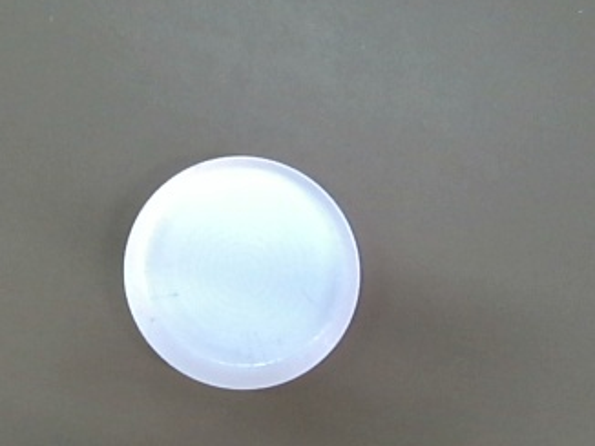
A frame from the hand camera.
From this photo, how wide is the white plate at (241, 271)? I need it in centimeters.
18 centimeters

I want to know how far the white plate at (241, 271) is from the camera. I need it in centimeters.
56 centimeters

